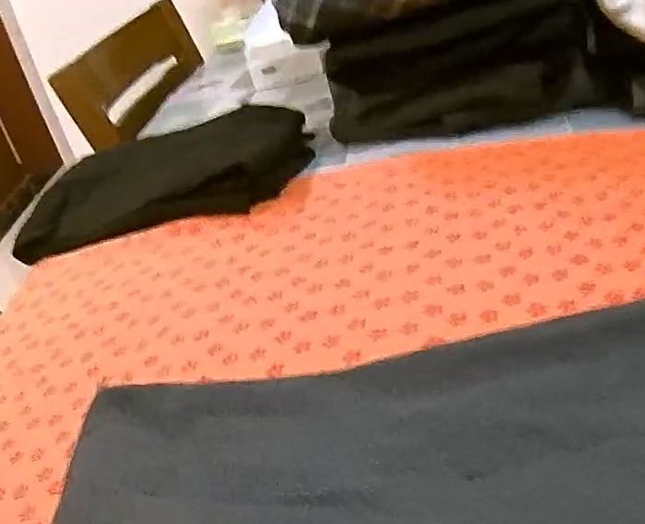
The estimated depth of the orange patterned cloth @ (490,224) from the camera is 0.453 m.
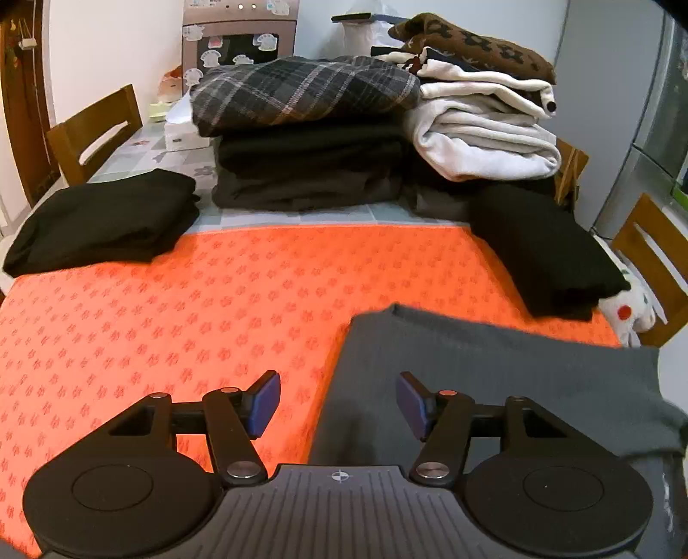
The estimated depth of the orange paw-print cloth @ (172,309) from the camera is 0.266 m.
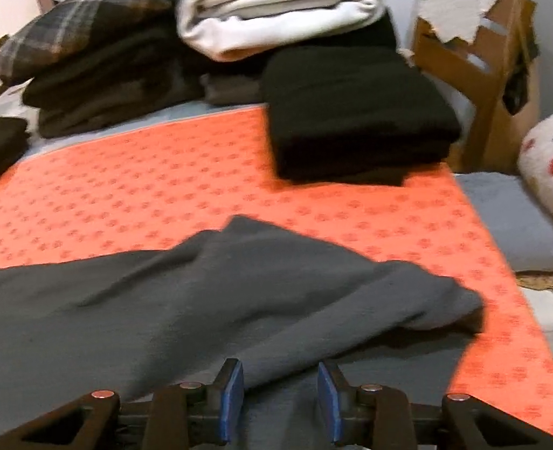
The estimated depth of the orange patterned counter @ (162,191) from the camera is 0.390 m.
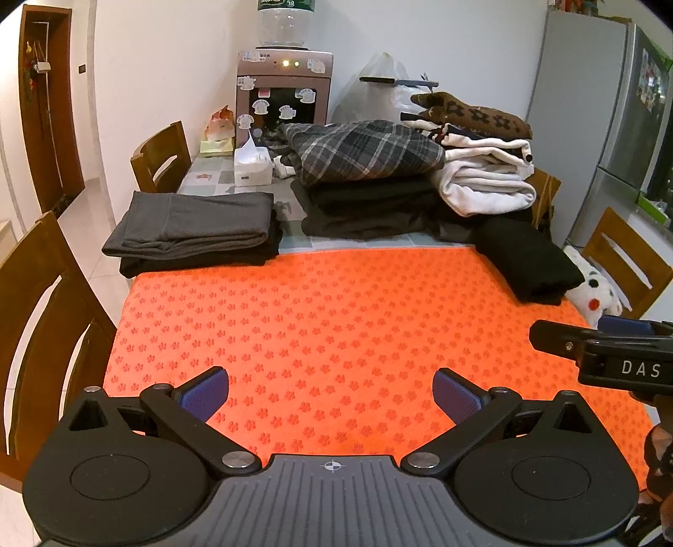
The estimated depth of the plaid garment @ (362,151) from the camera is 0.466 m.
